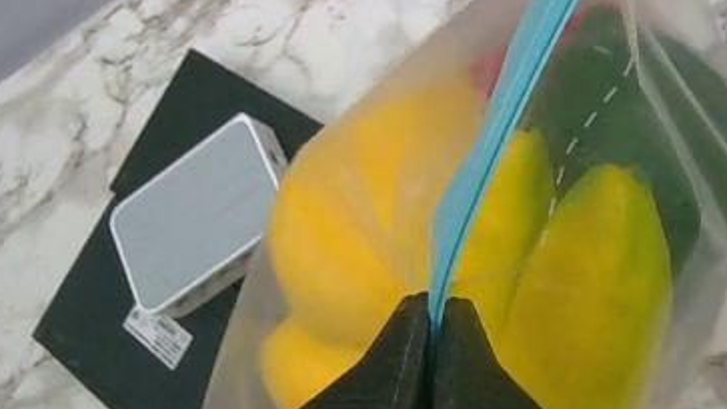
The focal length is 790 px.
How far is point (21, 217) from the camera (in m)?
0.529
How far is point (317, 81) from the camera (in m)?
0.464
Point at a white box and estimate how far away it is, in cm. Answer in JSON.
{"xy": [195, 213], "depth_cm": 41.6}
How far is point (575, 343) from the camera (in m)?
0.151
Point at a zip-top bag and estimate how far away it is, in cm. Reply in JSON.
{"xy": [669, 107], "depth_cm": 17.1}
